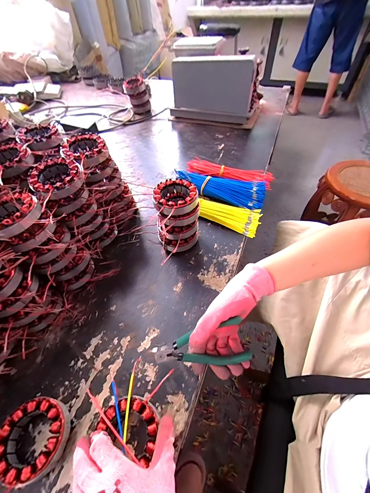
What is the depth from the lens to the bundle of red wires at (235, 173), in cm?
65.3
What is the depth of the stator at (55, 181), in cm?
40.4
